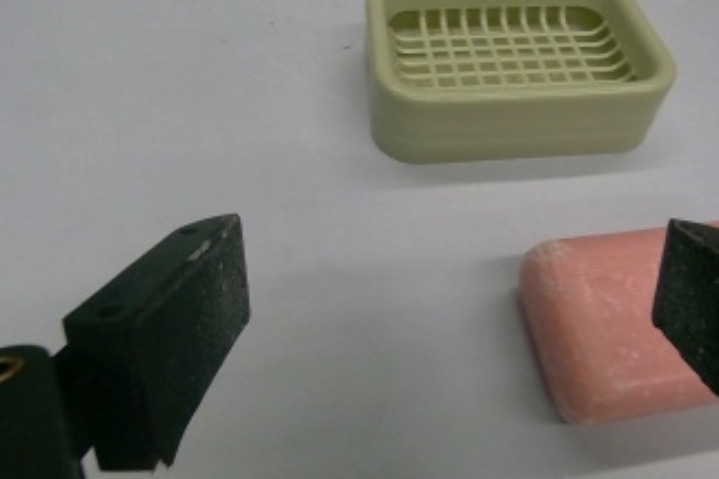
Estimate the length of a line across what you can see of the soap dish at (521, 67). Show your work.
Actual size ≈ 12.1 cm
Edge pixels: (368, 70), (673, 65)
Apparent size = sqrt((673 - 368)^2 + (70 - 65)^2) = 305 px
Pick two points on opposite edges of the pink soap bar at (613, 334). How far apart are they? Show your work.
Actual size ≈ 5.1 cm
Edge pixels: (583, 237), (638, 416)
Apparent size = sqrt((638 - 583)^2 + (416 - 237)^2) = 187 px
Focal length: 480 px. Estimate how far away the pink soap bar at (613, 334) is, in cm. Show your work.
Depth = focal length * actual size / apparent size = 480 * 5.1 / 187 = 13.1 cm
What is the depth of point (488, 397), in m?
0.148
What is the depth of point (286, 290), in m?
0.166
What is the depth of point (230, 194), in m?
0.188
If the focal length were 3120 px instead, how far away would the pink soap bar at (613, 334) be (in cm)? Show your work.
Depth = focal length * actual size / apparent size = 3120 * 5.1 / 187 = 85.1 cm
